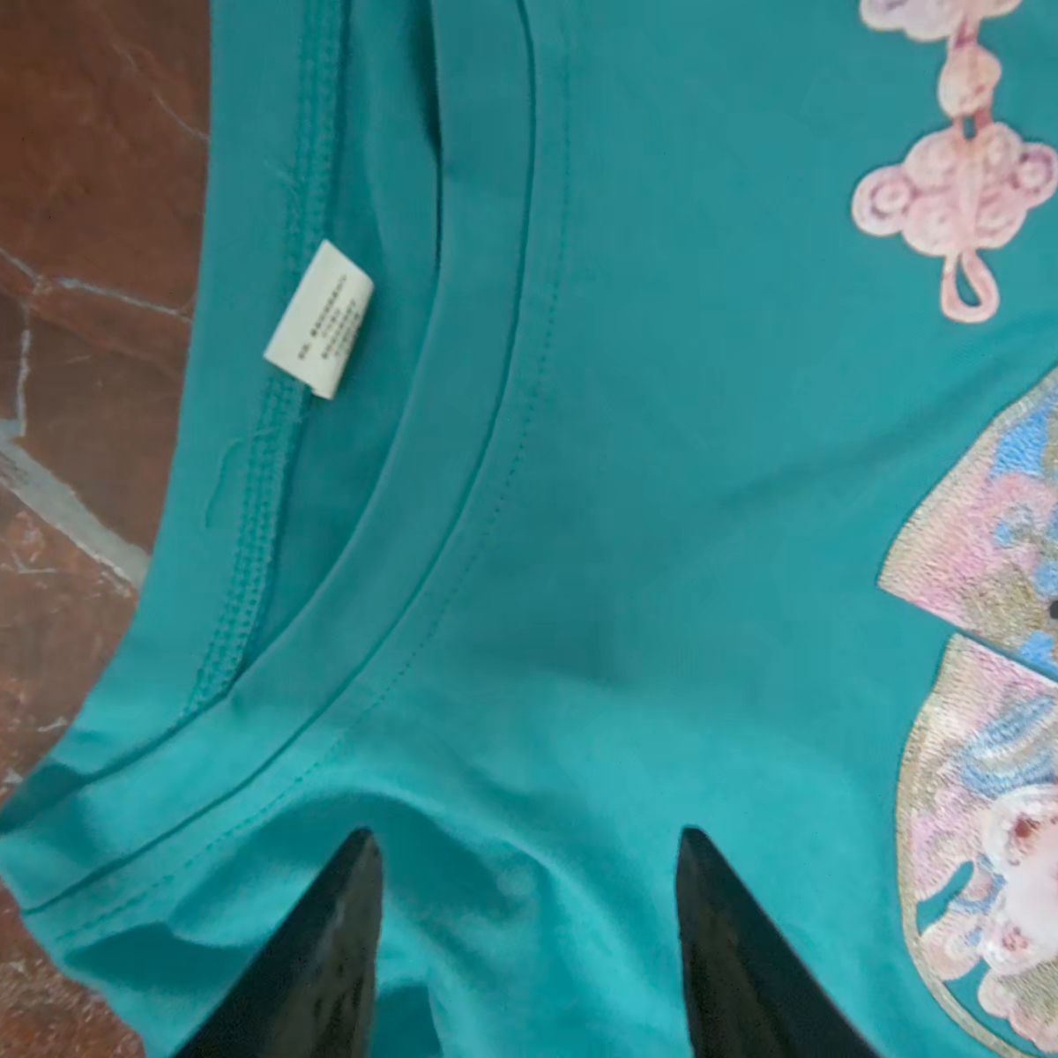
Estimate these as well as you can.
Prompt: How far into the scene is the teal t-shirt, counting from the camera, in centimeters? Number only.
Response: 10.7

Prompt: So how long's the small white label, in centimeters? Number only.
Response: 2.1

